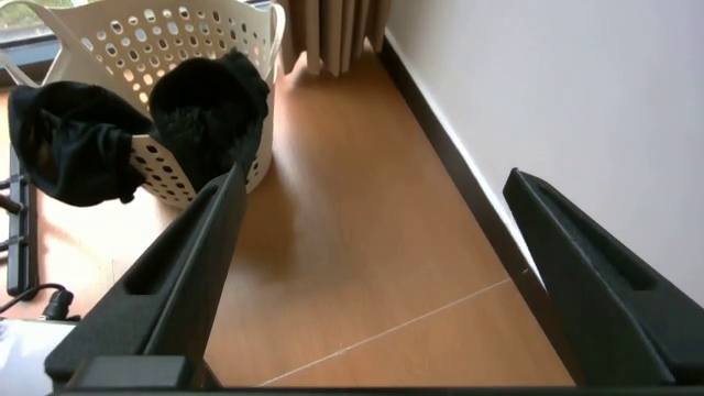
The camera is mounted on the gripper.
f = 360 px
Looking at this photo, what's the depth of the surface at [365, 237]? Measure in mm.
815 mm.
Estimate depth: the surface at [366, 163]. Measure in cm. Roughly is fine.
91 cm.
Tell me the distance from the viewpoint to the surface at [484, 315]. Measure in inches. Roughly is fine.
30 in.
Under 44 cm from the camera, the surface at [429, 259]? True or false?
False.
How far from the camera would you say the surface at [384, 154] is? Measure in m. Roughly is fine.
0.93 m.
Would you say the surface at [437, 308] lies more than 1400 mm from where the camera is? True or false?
False.
